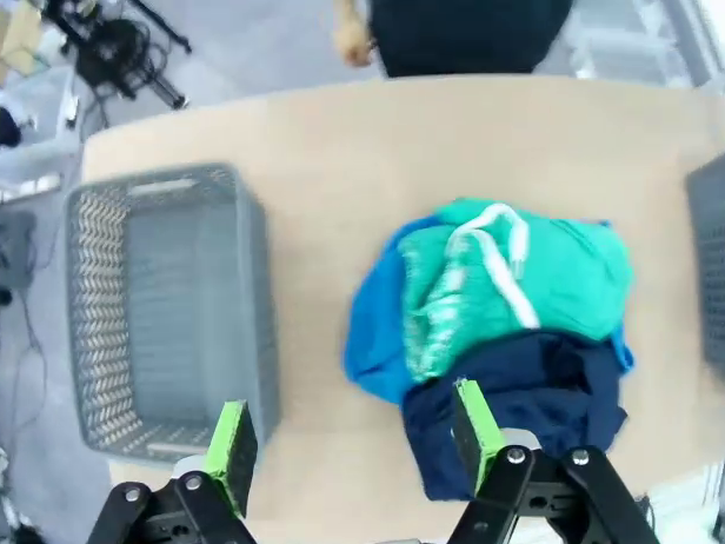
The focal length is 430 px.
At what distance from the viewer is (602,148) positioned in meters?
0.492

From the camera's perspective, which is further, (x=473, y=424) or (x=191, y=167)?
(x=191, y=167)

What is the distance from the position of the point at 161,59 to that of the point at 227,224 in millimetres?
1397

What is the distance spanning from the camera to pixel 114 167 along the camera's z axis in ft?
1.697

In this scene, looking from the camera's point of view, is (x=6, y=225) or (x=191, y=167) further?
(x=6, y=225)

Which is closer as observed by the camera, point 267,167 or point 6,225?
point 267,167

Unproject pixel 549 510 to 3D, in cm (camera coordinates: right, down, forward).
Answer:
(4.9, 6.2, 9.1)

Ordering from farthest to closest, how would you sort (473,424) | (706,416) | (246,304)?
1. (706,416)
2. (246,304)
3. (473,424)

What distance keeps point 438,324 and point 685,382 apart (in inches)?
16.15

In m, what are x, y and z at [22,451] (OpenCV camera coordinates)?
(-1.572, 0.820, 1.380)

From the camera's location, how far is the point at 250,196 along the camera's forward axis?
404 mm

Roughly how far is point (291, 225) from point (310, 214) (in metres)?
0.026

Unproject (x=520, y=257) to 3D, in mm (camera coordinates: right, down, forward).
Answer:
(163, -16, 419)

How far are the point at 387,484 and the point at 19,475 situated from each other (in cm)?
202.3

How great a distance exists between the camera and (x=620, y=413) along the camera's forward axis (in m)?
0.416

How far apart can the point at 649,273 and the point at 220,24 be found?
167.3 centimetres

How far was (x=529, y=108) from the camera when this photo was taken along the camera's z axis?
1.634ft

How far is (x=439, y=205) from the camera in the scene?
0.496 m

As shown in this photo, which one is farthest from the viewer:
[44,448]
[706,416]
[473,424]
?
[44,448]

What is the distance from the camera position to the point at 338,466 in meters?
0.482

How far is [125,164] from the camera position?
1.696ft

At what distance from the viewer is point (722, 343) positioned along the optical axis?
0.427m

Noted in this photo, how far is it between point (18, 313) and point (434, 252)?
1.873 metres
